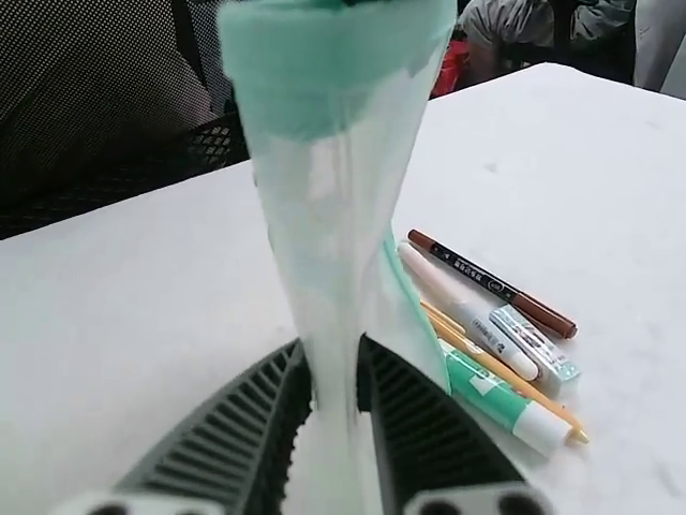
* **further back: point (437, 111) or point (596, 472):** point (437, 111)
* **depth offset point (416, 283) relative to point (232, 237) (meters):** -0.053
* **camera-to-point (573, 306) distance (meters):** 0.308
